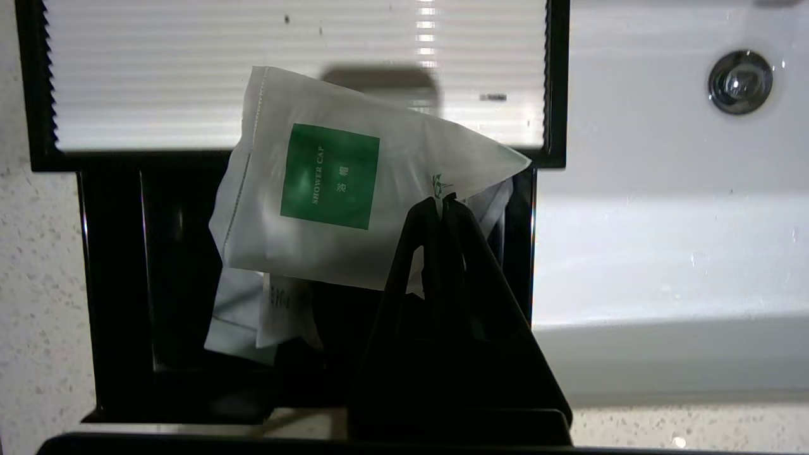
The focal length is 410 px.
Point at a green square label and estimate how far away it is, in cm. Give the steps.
Pixel: (332, 155)
Edge pixels: (285, 169), (375, 183)
Size in the image = sqrt((375 - 285)**2 + (183 - 169)**2) = 91 px
Physical size ~ 3.2 cm
Distance = focal length * physical size / size in the image = 410 * 3.2 / 91 = 14.4 cm
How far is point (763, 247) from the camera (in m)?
0.376
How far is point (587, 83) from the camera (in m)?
0.365
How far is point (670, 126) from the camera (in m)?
0.372
